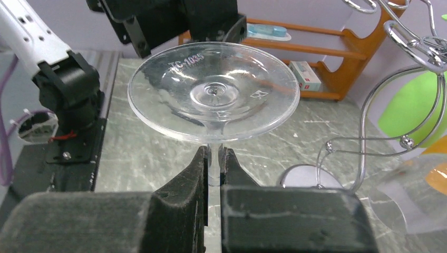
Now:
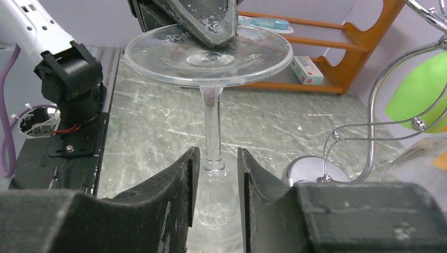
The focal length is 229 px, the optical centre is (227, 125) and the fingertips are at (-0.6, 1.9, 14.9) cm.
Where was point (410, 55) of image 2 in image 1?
[399, 74]
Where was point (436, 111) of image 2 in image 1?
[423, 130]
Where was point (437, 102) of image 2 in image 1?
[425, 121]
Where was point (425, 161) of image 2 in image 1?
[413, 179]
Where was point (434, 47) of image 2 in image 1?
[421, 68]
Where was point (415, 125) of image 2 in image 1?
[403, 143]
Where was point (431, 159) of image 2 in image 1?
[420, 177]
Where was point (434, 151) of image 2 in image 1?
[420, 171]
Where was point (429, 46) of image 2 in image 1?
[417, 66]
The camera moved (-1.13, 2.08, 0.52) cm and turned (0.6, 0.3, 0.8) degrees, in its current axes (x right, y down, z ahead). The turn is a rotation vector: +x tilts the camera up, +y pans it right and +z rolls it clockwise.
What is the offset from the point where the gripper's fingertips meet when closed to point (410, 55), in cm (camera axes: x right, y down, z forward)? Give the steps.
In image 1: (399, 74)
Lens distortion: small
Corrected for the turn = (399, 74) rotated by (-0.6, -0.3, -0.8) degrees = (396, 74)
Shift in y = 74 − 55 = 19 px
Pixels from centre = 74 − 125 = -51 px
Depth = (focal length × move down − pixels from centre × move ahead) / shift = (229 × 2.08 − (-51) × 0.52) / 19 = (476.32 − (-26.52)) / 19 = 502.84 / 19 = 26.5 cm
Right of the camera ≈ 21.5 cm
Down from the camera ≈ -8.2 cm
Offset = (right, down, depth) − fingertips = (21.5, -8.2, 26.5) − (-0.6, 1.9, 14.9) = (22.1, -10.1, 11.6) cm
If I closed now, would that point be between the fingertips? no
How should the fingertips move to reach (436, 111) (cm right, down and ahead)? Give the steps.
In image 1: (423, 130)
Lens distortion: small
Corrected for the turn = (423, 130) rotated by (-0.6, -0.3, -0.8) degrees = (421, 130)
Shift in y = 130 − 111 = 19 px
Pixels from centre = 130 − 125 = 5 px
Depth = (focal length × move down − pixels from centre × move ahead) / shift = (229 × 2.08 − 5 × 0.52) / 19 = (476.32 − 2.6) / 19 = 473.72 / 19 = 24.9 cm
Right of the camera ≈ 23.0 cm
Down from the camera ≈ -1.5 cm
Offset = (right, down, depth) − fingertips = (23.0, -1.5, 24.9) − (-0.6, 1.9, 14.9) = (23.6, -3.4, 10.0) cm
If I closed now, would that point be between the fingertips? no
